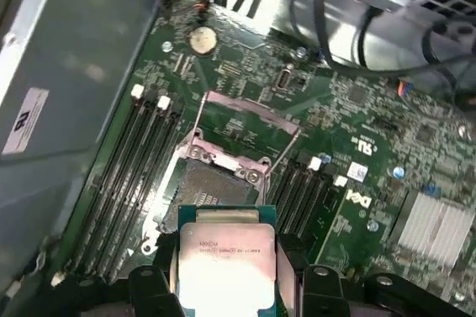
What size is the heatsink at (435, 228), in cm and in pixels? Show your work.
Actual size ≈ 4.3 cm
Opposite edges: (424, 257), (447, 202)
Size in the image = √((447 - 424)² + (257 - 202)²) = 60 px
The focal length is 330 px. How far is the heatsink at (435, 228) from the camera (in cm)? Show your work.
Depth = focal length · actual size / size in the image = 330 · 4.3 / 60 = 23.6 cm
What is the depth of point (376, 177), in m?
0.25
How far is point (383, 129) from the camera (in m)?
0.25
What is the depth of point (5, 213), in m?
0.15
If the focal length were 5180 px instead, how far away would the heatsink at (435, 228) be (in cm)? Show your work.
Depth = focal length · actual size / size in the image = 5180 · 4.3 / 60 = 371.2 cm
